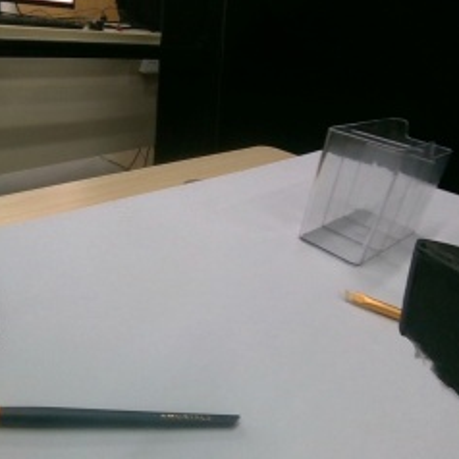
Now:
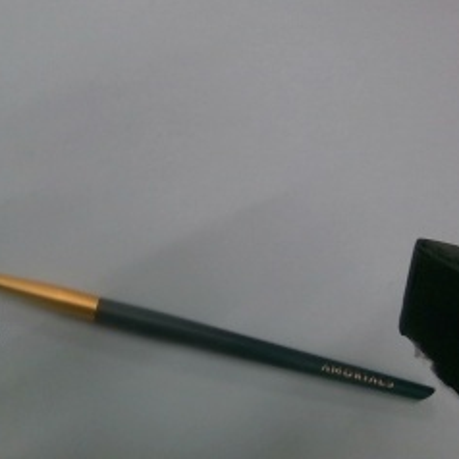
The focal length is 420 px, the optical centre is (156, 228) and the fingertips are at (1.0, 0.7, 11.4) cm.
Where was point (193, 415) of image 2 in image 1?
out of view
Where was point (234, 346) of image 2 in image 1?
[100, 419]
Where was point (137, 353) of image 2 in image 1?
[29, 442]
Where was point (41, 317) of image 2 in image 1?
out of view
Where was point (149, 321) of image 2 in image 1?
[37, 414]
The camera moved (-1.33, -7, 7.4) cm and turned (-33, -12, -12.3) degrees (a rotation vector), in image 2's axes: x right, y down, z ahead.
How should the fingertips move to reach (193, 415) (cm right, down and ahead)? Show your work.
Match in image 1: out of view, so can't triangulate
Depth by eye ≈ 12.3 cm
Right of the camera = (x − centre x) × depth / focal length = (193 − 156) × 12.3 / 420 = 1.1 cm
Down from the camera = (y − centre y) × depth / focal length = (415 − 228) × 12.3 / 420 = 5.5 cm
From the fingertips = (right, down, depth) − fingertips = (1.1, 5.5, 12.3) − (1.0, 0.7, 11.4) = (0.1, 4.8, 0.9) cm
Would the fingertips close on that exact spot? no
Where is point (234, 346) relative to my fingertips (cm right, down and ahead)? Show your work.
Match in image 1: (100, 419)
Lens distortion: small
With the camera's turn undone = (100, 419) rotated by (33, 12, 12.3) degrees = (180, 160)
Shift in y = 160 − 346 = -186 px
Pixels from centre = 160 − 228 = -68 px
Depth = (focal length × move down − pixels from centre × move ahead) / shift = (420 × (-7) − (-68) × 7.4) / (-186) = (-2940 − (-503.2)) / (-186) = -2436.8 / (-186) = 13.1 cm
Right of the camera = (x − centre x) × depth / focal length = (234 − 156) × 13.1 / 420 = 2.4 cm
Down from the camera = (y − centre y) × depth / focal length = (346 − 228) × 13.1 / 420 = 3.7 cm
From the fingertips = (right, down, depth) − fingertips = (2.4, 3.7, 13.1) − (1.0, 0.7, 11.4) = (1.4, 3.0, 1.7) cm
Would the fingertips close on that exact spot? no
